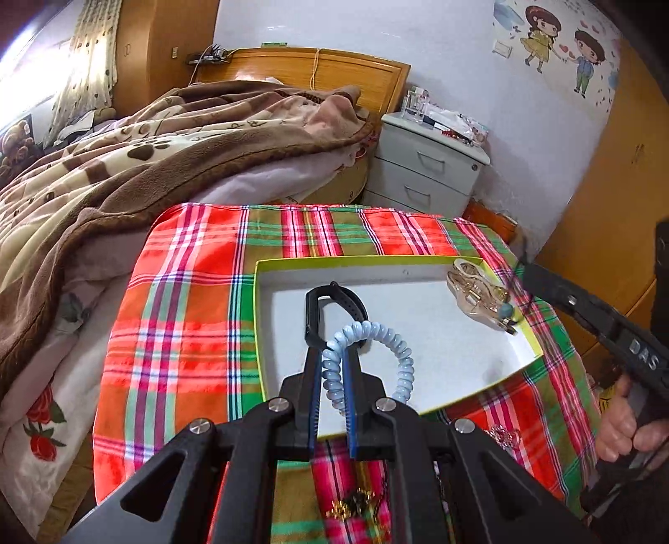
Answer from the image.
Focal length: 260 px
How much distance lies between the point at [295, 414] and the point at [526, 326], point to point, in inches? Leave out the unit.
10.9
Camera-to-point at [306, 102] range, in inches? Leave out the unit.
32.5
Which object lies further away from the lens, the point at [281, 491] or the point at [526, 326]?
point at [526, 326]
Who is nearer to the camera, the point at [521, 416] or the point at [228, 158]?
point at [521, 416]
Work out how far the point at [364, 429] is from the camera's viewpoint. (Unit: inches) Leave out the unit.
2.8
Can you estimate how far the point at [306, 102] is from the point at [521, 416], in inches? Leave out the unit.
43.9
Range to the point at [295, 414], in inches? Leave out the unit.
3.0
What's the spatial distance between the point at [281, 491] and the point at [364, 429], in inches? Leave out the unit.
4.5
